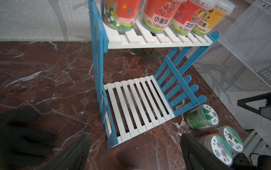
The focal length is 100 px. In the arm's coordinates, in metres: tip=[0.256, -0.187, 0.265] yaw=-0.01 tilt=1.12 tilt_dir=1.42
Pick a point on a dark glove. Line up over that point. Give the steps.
Dark glove: at (22, 132)
Going straight down, the gripper lands at: (111, 152)
Gap right in the picture ≈ -0.230 m
Gap up in the picture ≈ 0.035 m
Picture right, in the arm's axes = (cos(yaw), sin(yaw)) = (cos(-0.01), sin(-0.01)) = (1.000, -0.010)
Picture up, in the arm's axes = (-sin(yaw), cos(yaw)) = (0.010, 1.000)
Move = gap right * picture right + gap up * picture up = -0.230 * (1.000, -0.010) + 0.035 * (0.010, 1.000) = (-0.230, 0.037) m
New position = tip + move = (0.256, -0.187) + (-0.230, 0.037) = (0.026, -0.150) m
Length of the move = sqrt((-0.230)^2 + 0.037^2) = 0.233 m
Lined up already (within 0.02 m)? 0.233 >= 0.02, so no
